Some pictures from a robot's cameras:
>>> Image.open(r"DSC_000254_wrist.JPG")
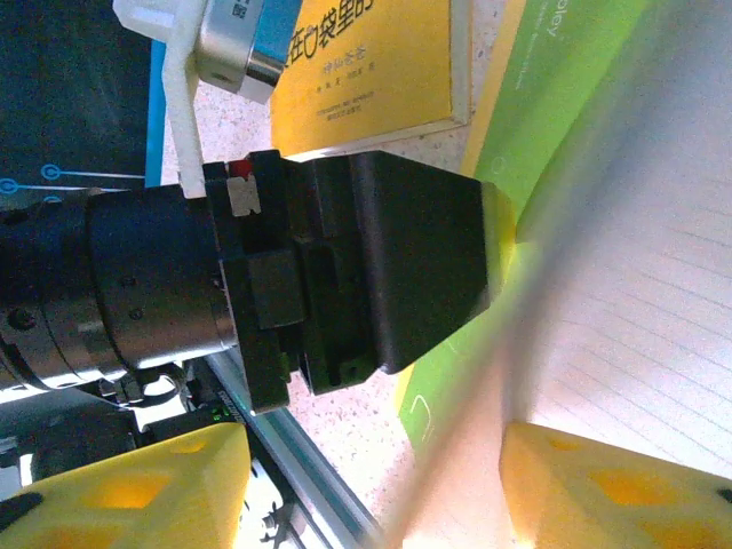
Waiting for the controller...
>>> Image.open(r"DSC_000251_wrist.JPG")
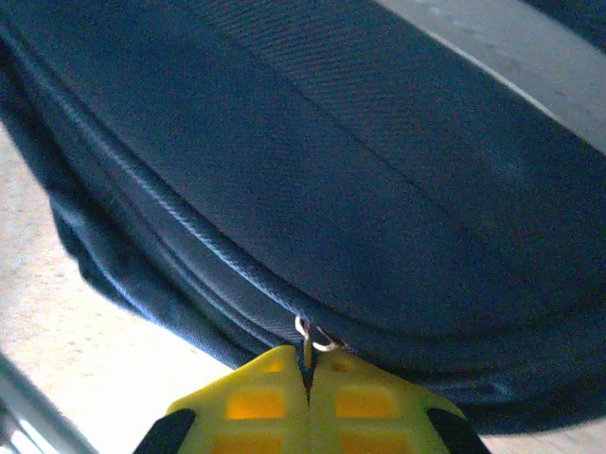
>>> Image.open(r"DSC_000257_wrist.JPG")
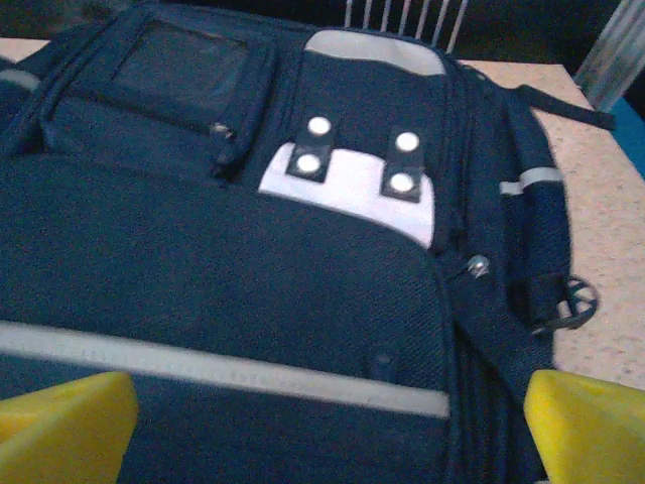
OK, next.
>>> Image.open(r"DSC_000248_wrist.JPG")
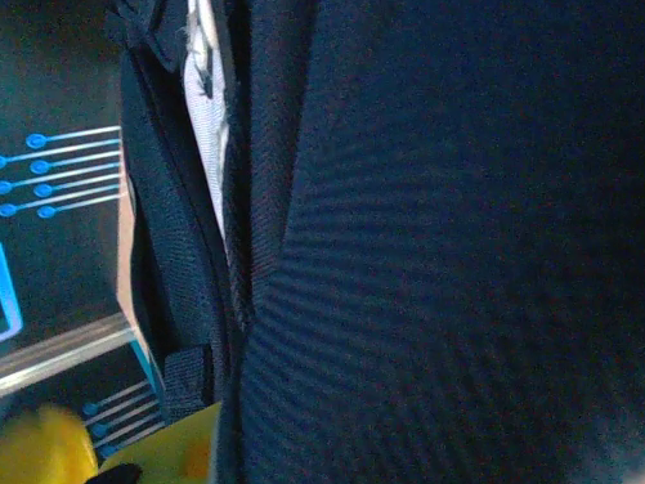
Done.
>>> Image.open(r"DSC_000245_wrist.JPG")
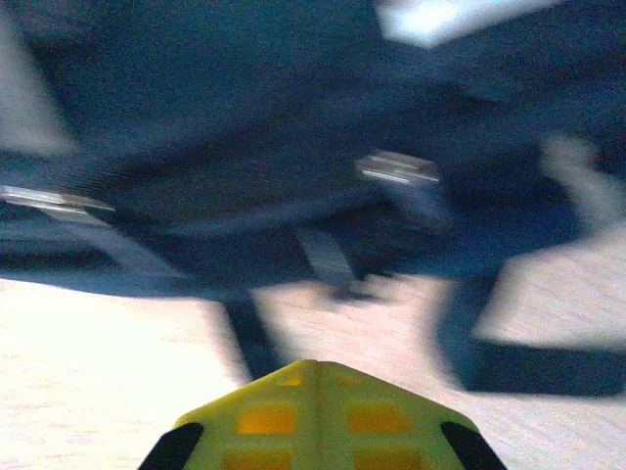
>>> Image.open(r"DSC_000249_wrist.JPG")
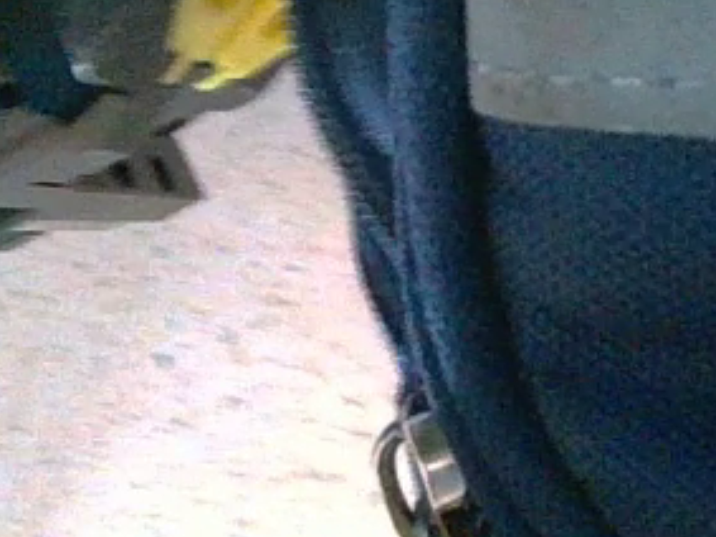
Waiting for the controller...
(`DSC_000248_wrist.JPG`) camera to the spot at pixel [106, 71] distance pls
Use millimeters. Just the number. 465
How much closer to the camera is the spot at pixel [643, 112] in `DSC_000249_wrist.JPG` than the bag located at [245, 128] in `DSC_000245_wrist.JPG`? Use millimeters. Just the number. 100
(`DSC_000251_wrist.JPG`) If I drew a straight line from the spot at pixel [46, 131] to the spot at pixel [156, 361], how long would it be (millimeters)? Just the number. 153
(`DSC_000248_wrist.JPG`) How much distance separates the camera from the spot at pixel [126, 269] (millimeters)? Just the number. 698
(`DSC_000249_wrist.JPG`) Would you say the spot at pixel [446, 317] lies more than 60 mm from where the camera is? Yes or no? Yes
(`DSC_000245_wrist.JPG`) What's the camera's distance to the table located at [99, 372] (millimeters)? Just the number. 179
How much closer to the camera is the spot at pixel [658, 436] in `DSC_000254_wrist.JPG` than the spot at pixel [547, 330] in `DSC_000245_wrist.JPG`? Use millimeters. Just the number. 41
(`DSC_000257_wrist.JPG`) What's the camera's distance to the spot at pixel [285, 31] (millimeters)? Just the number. 326
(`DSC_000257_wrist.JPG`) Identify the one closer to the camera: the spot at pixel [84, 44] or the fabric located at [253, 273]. fabric located at [253, 273]
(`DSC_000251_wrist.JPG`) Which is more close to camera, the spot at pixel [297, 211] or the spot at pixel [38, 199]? spot at pixel [297, 211]
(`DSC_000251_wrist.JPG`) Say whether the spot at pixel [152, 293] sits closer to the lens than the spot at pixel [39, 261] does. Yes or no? Yes
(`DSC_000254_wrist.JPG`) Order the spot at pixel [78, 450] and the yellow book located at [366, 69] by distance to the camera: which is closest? yellow book located at [366, 69]
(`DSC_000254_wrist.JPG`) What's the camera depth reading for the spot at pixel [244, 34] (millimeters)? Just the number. 120
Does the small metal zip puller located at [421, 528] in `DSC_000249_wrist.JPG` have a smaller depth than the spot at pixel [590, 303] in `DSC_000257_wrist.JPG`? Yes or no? Yes
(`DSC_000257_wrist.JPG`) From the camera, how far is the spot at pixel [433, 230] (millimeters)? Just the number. 232
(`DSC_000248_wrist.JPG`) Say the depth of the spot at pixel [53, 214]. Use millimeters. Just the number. 570
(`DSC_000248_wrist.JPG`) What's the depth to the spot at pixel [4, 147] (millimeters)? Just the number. 464
